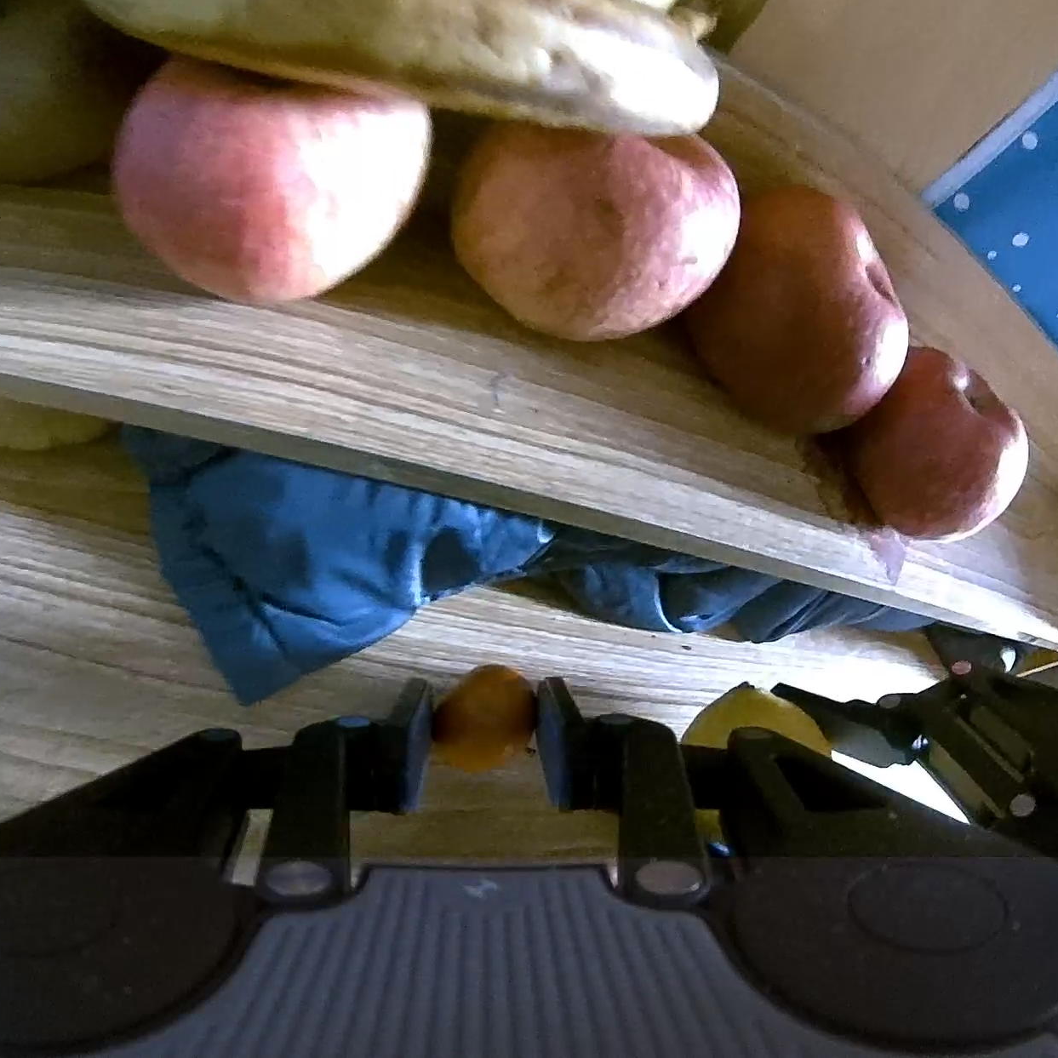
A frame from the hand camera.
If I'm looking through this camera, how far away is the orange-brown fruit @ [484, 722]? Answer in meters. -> around 0.143 m
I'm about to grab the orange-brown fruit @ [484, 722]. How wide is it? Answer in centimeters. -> around 2.8 cm
